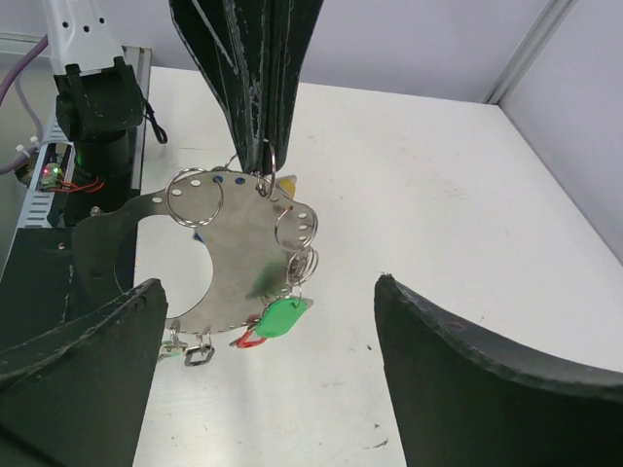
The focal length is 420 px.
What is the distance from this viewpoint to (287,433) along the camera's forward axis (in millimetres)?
379

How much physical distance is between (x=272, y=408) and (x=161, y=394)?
0.338 ft

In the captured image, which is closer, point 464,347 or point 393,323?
point 464,347

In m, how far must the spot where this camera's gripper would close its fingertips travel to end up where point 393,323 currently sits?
0.045

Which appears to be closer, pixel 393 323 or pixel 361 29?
pixel 393 323

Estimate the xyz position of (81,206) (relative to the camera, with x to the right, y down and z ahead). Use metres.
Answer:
(-0.270, -0.031, 0.467)

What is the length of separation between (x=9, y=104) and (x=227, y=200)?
56.2cm

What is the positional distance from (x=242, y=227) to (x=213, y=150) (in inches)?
17.53

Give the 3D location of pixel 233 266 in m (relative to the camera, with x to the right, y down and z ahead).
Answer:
(-0.034, 0.014, 0.180)

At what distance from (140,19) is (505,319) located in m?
0.698

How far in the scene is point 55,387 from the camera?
70 millimetres

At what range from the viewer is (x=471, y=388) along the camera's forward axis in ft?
0.261

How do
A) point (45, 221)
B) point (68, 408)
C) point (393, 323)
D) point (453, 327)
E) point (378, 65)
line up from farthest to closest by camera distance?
point (378, 65) > point (45, 221) > point (393, 323) > point (453, 327) > point (68, 408)

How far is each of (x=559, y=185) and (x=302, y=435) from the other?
2.165 ft

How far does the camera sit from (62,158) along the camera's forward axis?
503 millimetres

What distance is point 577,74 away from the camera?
2.512ft

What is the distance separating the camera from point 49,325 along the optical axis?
377 mm

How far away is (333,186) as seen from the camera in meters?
0.608

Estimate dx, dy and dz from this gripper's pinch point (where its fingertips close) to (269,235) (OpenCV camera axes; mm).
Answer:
(-3, -18, 29)

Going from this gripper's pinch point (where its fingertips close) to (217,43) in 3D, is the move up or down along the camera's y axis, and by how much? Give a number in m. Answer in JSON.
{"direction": "up", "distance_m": 0.091}

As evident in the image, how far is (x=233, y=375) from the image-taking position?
39.9 cm

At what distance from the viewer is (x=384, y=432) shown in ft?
1.329

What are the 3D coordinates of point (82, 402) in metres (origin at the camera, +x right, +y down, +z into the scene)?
(-0.046, 0.034, 0.080)

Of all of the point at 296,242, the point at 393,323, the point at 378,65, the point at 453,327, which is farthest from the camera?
the point at 378,65

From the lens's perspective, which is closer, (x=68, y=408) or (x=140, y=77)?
(x=68, y=408)

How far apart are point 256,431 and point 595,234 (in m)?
0.618

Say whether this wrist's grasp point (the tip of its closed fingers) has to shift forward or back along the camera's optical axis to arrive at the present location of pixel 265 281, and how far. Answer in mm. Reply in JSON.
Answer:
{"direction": "forward", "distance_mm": 35}
